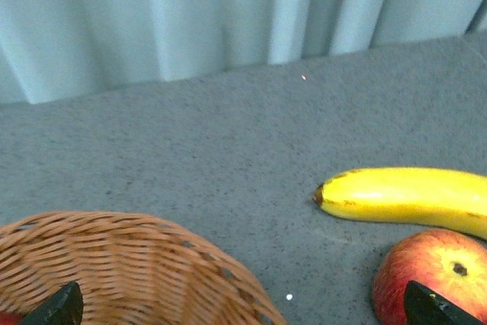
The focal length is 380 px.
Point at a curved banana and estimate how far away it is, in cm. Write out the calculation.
Position in the image: (467, 202)
Opposite edges: (410, 222), (421, 167)
Apparent size = √((421 - 410)² + (222 - 167)²) = 56 px
Real size ≈ 4.1 cm
Distance = focal length · real size / apparent size = 380 · 4.1 / 56 = 27.8 cm
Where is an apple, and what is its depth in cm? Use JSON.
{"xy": [446, 260], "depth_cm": 21.0}
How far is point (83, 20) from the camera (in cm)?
35.9
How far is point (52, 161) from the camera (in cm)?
34.9
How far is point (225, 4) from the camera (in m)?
0.375
